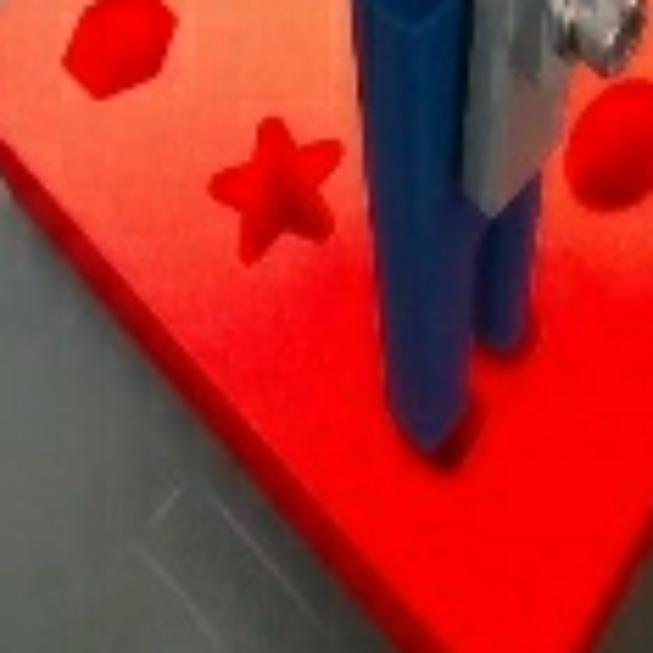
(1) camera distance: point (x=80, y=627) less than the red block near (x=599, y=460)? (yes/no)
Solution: no
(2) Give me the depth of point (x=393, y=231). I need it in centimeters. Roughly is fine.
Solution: approximately 15 centimeters
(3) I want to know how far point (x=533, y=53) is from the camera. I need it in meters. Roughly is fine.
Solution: approximately 0.11 meters
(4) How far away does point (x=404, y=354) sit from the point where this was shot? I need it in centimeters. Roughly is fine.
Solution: approximately 17 centimeters
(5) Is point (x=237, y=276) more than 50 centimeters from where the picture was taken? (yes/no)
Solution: no
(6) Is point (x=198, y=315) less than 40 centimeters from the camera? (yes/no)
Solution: yes
